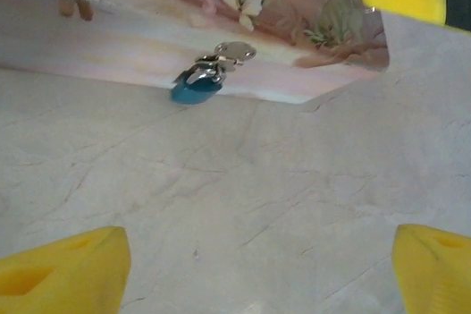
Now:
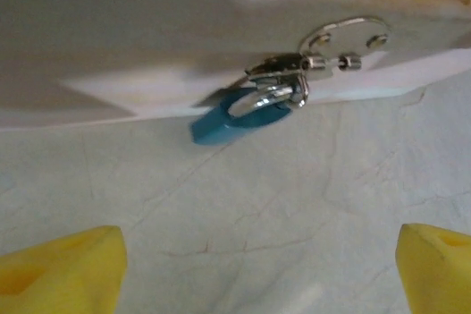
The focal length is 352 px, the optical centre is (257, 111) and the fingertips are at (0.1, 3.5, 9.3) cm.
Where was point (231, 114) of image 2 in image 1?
[188, 82]
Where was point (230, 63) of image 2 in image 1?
[188, 55]
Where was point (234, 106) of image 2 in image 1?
[189, 78]
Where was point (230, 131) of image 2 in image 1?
[187, 93]
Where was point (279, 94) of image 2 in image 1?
[208, 74]
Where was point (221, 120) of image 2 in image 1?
[183, 86]
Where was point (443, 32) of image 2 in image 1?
[284, 56]
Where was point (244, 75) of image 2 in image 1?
[194, 64]
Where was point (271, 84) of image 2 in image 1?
[205, 69]
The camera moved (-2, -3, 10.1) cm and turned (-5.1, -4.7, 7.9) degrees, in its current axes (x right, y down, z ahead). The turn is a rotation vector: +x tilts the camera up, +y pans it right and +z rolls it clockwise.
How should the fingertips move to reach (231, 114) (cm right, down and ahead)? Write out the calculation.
Match in image 1: (188, 82)
Lens distortion: small
Without the rotation = (188, 82) rotated by (5.1, 4.7, -7.9) degrees = (212, 59)
Parallax in y = 59 - 114 = -55 px
Pixels from centre = 59 - 111 = -52 px
Depth = (focal length * move down - pixels from centre * move ahead) / parallax = (352 * (-3) - (-52) * 10.1) / (-55) = (-1056 - (-525.2)) / (-55) = -530.8 / (-55) = 9.7 cm
Right of the camera = (x - centre x) * depth / focal length = (231 - 257) * 9.7 / 352 = -0.7 cm
Down from the camera = (y - centre y) * depth / focal length = (114 - 111) * 9.7 / 352 = 0.1 cm
From the fingertips = (right, down, depth) - fingertips = (-0.7, 0.1, 9.7) - (0.1, 3.5, 9.3) = (-0.8, -3.4, 0.4) cm
If I closed now, would that point be between the fingertips? no
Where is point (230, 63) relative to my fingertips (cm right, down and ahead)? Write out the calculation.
Match in image 1: (188, 55)
Lens distortion: small
Without the rotation = (188, 55) rotated by (5.1, 4.7, -7.9) degrees = (207, 32)
Parallax in y = 32 - 63 = -31 px
Pixels from centre = 32 - 111 = -79 px
Depth = (focal length * move down - pixels from centre * move ahead) / parallax = (352 * (-3) - (-79) * 10.1) / (-31) = (-1056 - (-797.9)) / (-31) = -258.1 / (-31) = 8.3 cm
Right of the camera = (x - centre x) * depth / focal length = (230 - 257) * 8.3 / 352 = -0.6 cm
Down from the camera = (y - centre y) * depth / focal length = (63 - 111) * 8.3 / 352 = -1.1 cm
From the fingertips = (right, down, depth) - fingertips = (-0.6, -1.1, 8.3) - (0.1, 3.5, 9.3) = (-0.7, -4.6, -1.0) cm
If I closed now, would that point be between the fingertips? no
